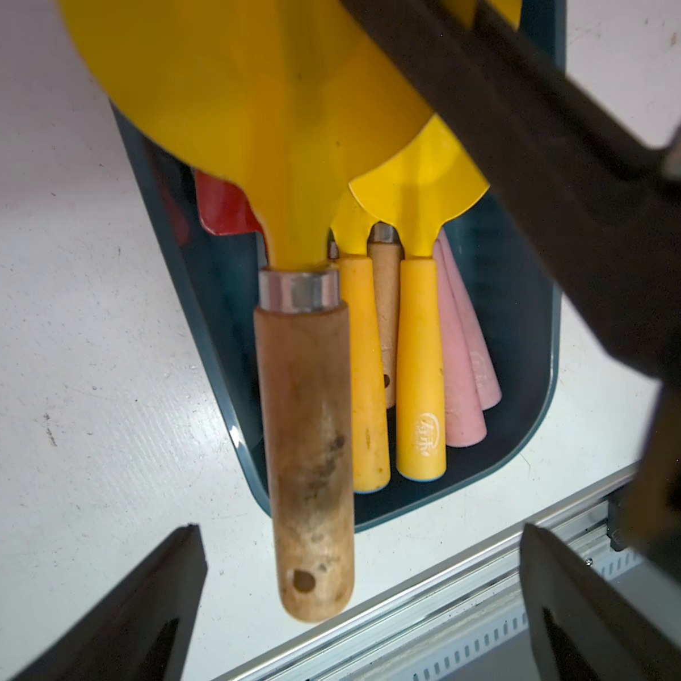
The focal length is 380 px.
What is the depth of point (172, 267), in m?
0.133
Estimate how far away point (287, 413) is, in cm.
8.2
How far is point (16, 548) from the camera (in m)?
0.207
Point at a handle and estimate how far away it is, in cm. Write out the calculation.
Location: (422, 450)
Edge pixels: (418, 257), (421, 480)
Apparent span = sqrt((421 - 418)^2 + (480 - 257)^2) = 223 px
Physical span: about 9.8 cm
Depth = focal length * physical span / apparent span = 380 * 9.8 / 223 = 16.7 cm
